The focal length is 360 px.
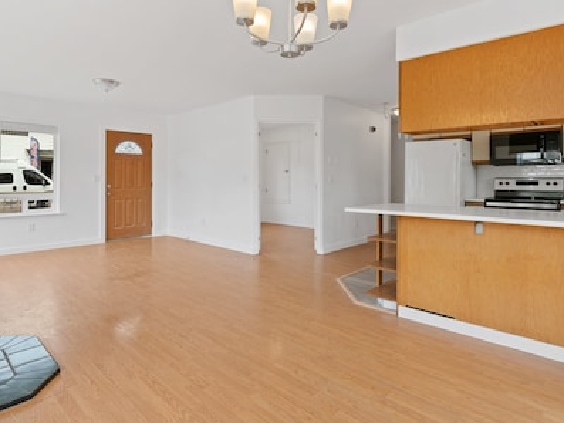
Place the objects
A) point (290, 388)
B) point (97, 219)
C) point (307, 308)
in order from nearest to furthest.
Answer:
point (290, 388) < point (307, 308) < point (97, 219)

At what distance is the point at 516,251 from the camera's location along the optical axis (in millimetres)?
2677

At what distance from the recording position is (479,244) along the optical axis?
9.28 ft

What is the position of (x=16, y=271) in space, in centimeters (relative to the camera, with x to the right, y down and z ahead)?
(-337, 74, 451)

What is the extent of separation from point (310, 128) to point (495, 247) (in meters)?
6.00

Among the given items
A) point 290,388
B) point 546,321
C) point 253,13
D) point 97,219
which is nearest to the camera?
point 253,13

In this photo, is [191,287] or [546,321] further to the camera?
[191,287]

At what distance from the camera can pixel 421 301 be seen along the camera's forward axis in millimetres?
3159

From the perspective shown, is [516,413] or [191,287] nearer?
[516,413]

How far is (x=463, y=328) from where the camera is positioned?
2924mm

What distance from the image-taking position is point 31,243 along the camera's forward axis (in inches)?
225

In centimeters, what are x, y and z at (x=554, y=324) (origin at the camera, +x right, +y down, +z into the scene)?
(183, 74, 255)

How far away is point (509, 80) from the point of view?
8.64ft

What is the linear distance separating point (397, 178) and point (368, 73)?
391cm

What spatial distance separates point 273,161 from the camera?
29.9ft

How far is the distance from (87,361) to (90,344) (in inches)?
10.1

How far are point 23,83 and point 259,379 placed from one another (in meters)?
5.04

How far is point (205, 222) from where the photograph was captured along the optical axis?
21.7 feet

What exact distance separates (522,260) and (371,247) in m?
3.60

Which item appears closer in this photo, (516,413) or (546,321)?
(516,413)

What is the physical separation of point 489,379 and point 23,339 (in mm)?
3171

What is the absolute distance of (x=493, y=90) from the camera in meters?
2.71

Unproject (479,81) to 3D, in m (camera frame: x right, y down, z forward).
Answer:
(1.54, -1.03, 2.76)
